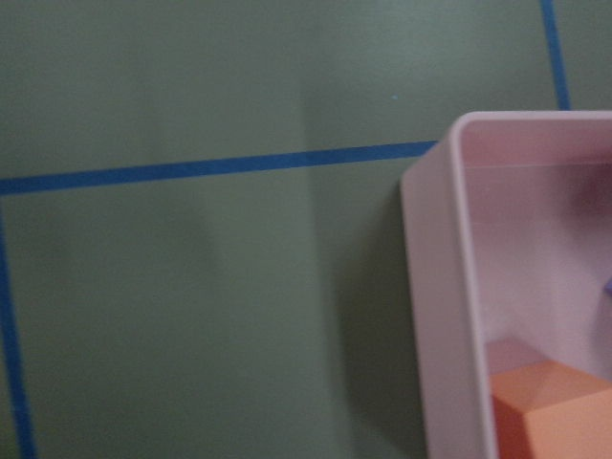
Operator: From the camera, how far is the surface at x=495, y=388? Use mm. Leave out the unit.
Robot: 288
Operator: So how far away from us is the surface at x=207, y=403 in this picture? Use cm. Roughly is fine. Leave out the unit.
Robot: 29
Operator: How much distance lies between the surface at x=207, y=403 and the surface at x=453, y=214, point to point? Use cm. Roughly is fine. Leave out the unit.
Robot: 20
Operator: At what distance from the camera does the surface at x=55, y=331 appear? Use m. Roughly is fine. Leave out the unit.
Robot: 0.28
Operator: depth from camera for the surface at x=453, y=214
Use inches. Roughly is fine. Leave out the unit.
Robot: 9
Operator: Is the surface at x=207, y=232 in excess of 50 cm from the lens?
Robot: No
